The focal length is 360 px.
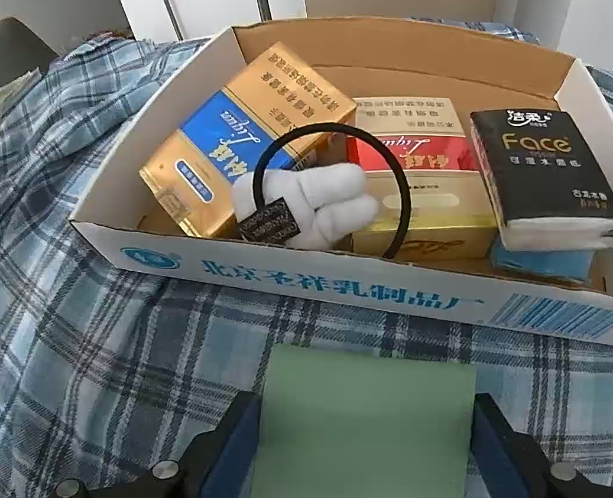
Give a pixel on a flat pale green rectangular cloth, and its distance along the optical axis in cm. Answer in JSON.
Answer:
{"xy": [359, 482], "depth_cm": 9.5}

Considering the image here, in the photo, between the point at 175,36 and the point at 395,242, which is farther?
the point at 175,36

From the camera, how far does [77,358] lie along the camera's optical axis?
0.142 metres

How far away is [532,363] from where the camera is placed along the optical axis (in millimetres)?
112

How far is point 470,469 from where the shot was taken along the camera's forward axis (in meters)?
0.096

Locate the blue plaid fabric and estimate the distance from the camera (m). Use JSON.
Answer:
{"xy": [66, 358], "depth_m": 0.142}

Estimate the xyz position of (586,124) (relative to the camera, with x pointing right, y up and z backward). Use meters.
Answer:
(0.153, 0.079, -0.153)

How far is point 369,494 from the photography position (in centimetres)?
9.2

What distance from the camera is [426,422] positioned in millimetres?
99

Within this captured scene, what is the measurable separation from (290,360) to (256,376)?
20 millimetres

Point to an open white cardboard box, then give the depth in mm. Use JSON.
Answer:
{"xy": [302, 279], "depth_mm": 122}

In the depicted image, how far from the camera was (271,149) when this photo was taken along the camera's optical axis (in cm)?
12.1

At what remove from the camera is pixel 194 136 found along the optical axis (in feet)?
0.489

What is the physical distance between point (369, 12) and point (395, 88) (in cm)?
85.4

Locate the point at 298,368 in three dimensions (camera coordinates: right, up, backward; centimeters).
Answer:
(-0.3, -3.9, -11.6)

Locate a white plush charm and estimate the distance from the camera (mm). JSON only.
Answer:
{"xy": [323, 199], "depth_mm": 119}

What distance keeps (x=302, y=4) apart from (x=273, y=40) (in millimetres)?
1363

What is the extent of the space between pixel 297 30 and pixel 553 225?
0.208m

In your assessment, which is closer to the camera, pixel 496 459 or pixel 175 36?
pixel 496 459

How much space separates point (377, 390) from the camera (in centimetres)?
10.7

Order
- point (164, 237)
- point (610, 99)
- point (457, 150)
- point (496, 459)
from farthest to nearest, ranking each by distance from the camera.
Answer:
point (610, 99) → point (457, 150) → point (164, 237) → point (496, 459)
